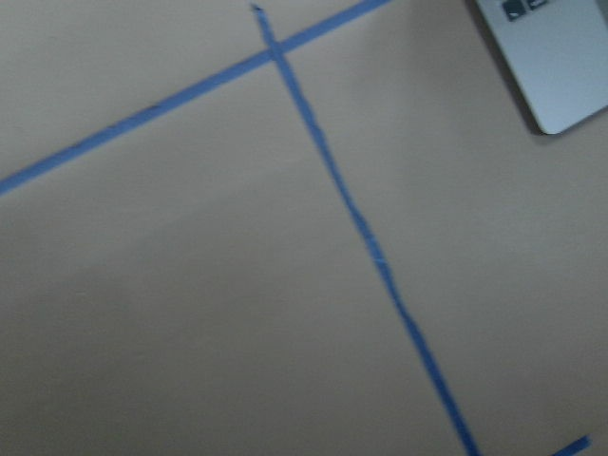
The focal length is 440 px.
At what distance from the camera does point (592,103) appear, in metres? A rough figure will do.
approx. 0.35 metres
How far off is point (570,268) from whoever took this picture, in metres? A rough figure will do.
approx. 0.36 metres
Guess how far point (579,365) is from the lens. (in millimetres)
approx. 358 millimetres
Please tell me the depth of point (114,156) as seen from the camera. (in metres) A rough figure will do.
approx. 0.33 metres
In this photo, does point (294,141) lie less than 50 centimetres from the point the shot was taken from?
yes
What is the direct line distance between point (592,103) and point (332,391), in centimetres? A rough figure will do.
approx. 31 centimetres
